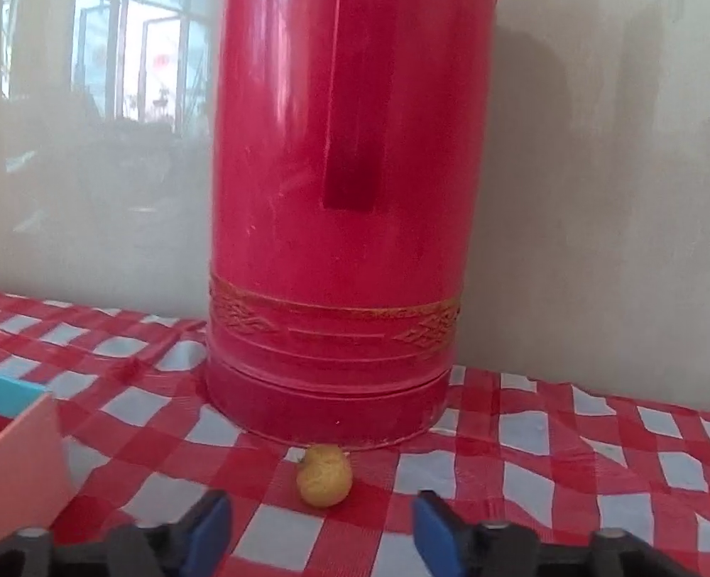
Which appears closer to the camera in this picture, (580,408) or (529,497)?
(529,497)

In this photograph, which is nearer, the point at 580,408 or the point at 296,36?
the point at 296,36

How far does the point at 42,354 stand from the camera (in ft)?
1.077

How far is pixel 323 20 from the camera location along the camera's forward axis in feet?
0.670

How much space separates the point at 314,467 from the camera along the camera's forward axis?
221 mm

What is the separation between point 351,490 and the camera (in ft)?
0.775

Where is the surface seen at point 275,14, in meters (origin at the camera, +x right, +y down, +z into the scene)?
(-0.033, -0.125, 0.214)

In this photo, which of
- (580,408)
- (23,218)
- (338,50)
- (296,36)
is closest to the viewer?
(338,50)

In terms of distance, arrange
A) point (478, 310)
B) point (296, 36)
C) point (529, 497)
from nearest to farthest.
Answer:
point (296, 36)
point (529, 497)
point (478, 310)

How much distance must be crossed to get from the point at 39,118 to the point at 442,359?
430mm

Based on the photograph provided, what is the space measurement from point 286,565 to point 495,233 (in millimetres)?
275

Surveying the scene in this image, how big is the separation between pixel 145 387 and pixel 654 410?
35.5 cm

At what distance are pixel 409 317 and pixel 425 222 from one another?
0.048 metres

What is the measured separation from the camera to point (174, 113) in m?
0.403

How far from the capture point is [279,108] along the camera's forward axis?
8.93 inches

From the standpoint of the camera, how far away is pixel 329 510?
222mm

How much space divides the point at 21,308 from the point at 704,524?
0.530 m

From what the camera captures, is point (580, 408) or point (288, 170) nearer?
point (288, 170)

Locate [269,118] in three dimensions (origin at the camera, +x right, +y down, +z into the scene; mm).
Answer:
(-38, -78, 232)

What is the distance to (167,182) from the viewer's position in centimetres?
41.9

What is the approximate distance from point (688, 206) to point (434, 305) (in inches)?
9.16

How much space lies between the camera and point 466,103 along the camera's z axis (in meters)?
0.245

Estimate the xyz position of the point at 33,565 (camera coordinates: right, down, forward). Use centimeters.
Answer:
(-5.1, 4.2, 6.4)
